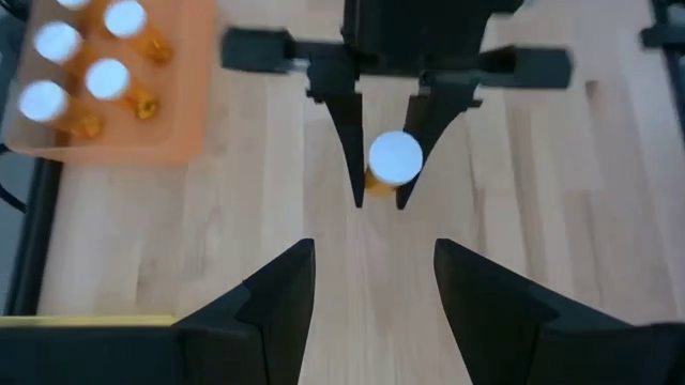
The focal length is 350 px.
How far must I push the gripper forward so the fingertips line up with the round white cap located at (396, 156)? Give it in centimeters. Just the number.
7
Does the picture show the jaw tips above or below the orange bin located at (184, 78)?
below
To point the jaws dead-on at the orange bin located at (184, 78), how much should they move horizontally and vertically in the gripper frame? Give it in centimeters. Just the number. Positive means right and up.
[-18, 5]
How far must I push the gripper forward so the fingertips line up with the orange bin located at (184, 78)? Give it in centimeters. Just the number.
30
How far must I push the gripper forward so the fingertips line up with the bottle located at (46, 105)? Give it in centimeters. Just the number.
28
